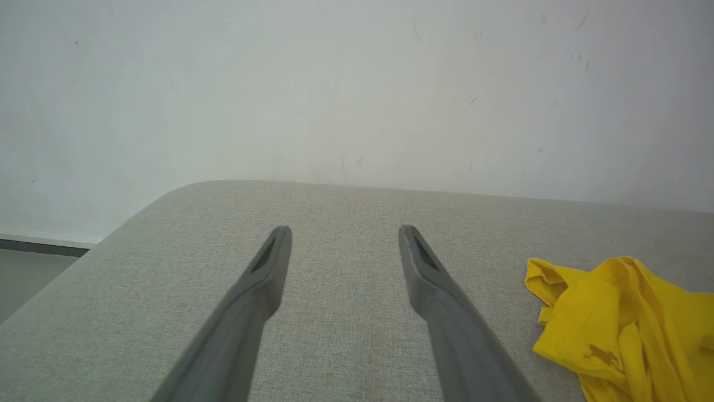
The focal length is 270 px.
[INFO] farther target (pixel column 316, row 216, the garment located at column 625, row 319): pixel column 316, row 216
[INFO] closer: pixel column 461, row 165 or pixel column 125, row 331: pixel column 125, row 331
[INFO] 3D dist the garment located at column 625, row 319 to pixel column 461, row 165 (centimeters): 43.0
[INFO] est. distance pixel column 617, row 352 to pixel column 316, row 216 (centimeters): 30.2
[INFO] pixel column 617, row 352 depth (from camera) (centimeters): 15.6
